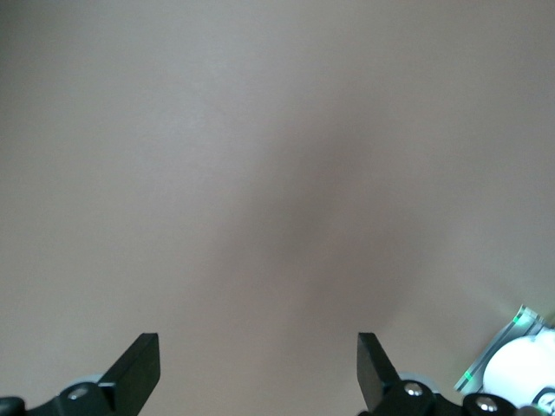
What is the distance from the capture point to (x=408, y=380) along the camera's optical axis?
10.9 cm

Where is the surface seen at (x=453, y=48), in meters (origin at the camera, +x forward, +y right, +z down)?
(0.468, 0.244, -0.230)

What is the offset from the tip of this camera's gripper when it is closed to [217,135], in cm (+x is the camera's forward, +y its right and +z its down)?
(29.7, -7.6, -16.7)

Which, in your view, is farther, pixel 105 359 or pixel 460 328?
pixel 460 328

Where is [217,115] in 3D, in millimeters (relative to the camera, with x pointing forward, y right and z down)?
(456, -85, -131)

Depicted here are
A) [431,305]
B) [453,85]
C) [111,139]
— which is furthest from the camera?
[431,305]

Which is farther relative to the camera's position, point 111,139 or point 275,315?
point 275,315

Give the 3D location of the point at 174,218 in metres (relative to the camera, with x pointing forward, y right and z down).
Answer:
(0.481, -0.151, 0.010)

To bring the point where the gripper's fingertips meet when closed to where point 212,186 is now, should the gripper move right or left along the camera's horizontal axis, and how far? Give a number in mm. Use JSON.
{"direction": "left", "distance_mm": 85}

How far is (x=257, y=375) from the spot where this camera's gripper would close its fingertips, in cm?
44.1

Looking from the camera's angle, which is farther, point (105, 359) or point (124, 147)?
point (105, 359)

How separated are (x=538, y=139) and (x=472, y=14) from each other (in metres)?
0.215

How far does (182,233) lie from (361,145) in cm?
28.8

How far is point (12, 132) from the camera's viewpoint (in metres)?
0.434

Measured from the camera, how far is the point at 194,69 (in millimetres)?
440

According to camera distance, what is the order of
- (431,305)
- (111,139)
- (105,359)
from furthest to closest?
(431,305) → (105,359) → (111,139)

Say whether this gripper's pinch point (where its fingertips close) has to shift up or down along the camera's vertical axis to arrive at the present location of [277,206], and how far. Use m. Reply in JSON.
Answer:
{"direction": "up", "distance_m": 0.070}

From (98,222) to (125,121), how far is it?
0.146m

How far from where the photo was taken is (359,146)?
1.590 ft

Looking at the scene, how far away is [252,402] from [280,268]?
9.63 inches

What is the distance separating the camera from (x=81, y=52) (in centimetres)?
42.2

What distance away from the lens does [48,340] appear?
50.1 cm

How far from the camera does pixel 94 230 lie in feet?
1.551

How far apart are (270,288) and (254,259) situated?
0.174ft

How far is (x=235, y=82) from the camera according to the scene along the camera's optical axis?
0.449 m

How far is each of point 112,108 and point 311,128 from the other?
0.880 ft

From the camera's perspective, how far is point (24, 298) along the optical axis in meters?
0.483
